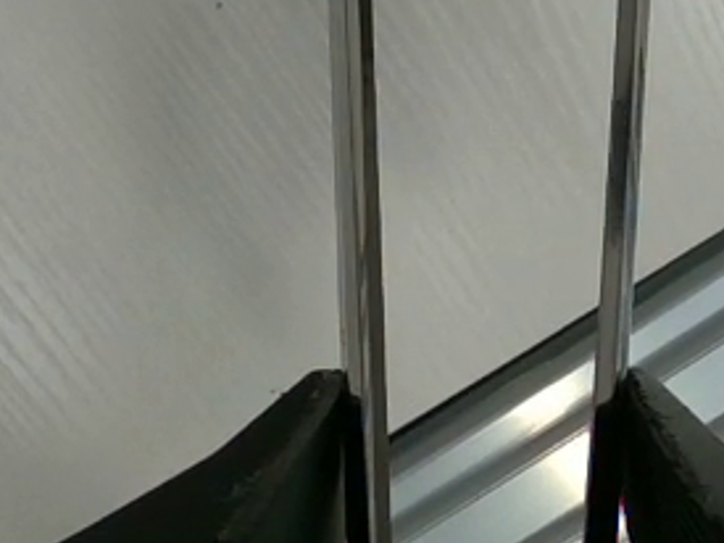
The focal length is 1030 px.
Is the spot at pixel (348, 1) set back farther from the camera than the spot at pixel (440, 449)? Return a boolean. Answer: false
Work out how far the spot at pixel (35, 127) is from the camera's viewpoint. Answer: 257 millimeters
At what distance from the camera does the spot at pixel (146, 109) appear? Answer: 258 millimeters
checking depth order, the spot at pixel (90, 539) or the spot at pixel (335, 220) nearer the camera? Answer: the spot at pixel (90, 539)
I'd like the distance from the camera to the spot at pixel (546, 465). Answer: 297 millimeters
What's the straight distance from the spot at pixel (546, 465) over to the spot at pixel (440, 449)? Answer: 32 millimeters
